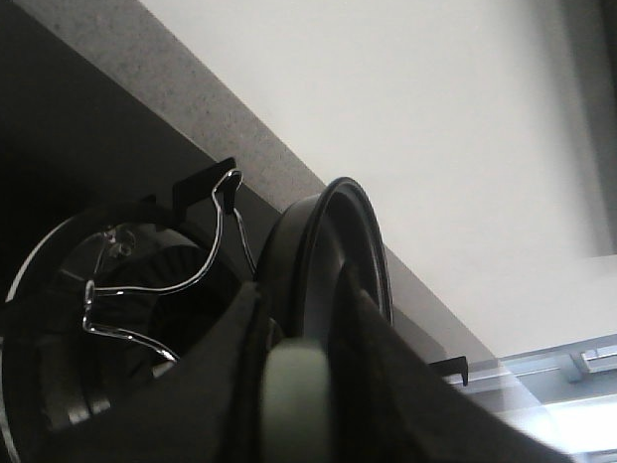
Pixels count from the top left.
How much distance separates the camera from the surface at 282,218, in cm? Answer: 19.7
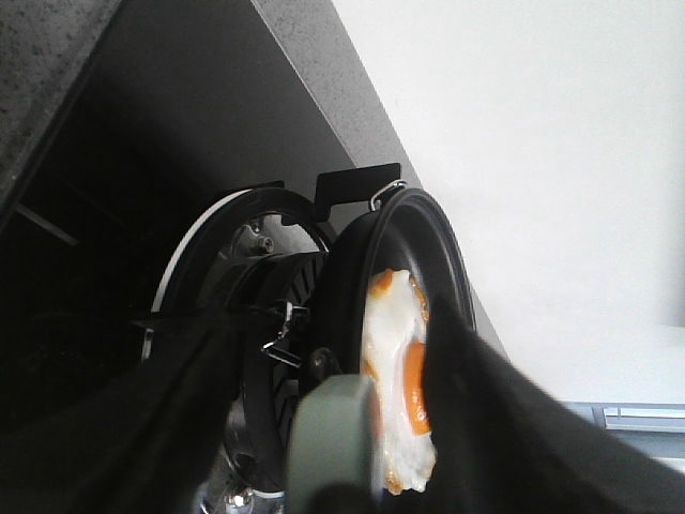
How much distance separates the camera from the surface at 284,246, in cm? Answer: 29.7
